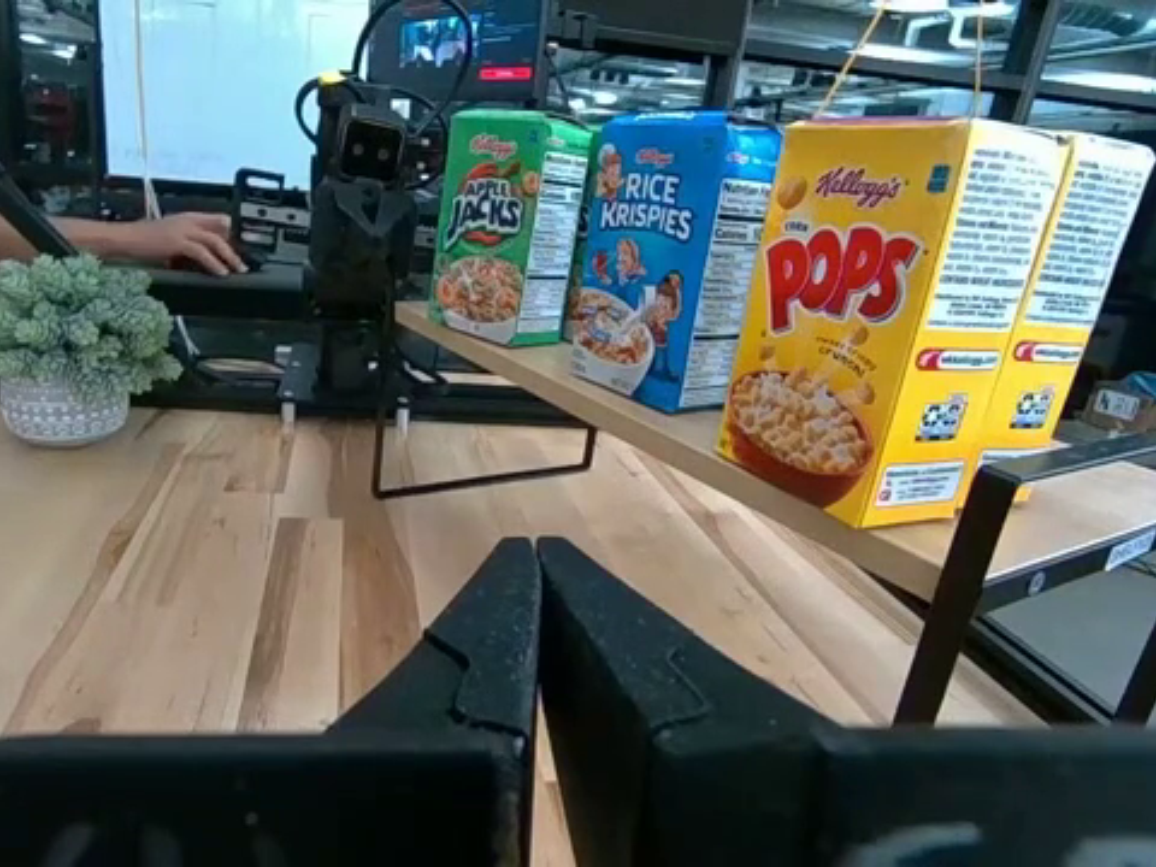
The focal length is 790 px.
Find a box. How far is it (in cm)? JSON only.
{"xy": [911, 208], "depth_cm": 22.0}
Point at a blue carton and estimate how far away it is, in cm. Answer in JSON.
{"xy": [685, 164], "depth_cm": 32.2}
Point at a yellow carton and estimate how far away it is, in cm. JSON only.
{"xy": [1109, 172], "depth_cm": 23.0}
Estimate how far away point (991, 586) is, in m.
0.222
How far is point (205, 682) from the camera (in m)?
0.372
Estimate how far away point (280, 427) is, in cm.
70.9
